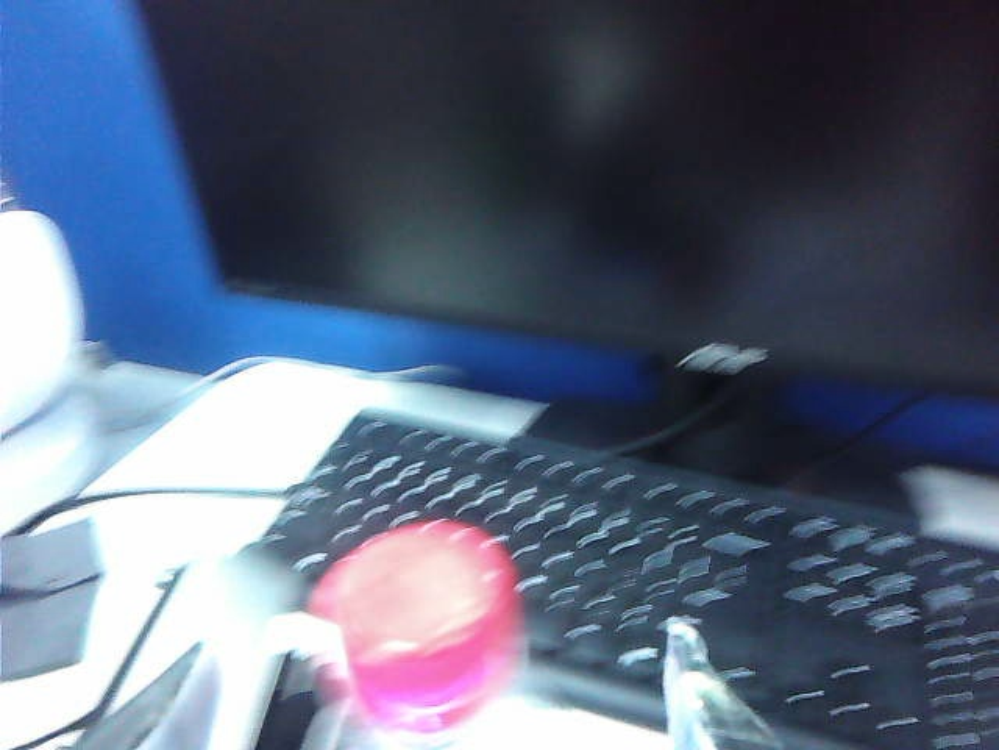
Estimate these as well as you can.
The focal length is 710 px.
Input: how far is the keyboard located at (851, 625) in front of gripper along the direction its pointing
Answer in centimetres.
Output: 17 cm
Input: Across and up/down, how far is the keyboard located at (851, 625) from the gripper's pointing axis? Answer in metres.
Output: Right: 0.17 m, then down: 0.20 m
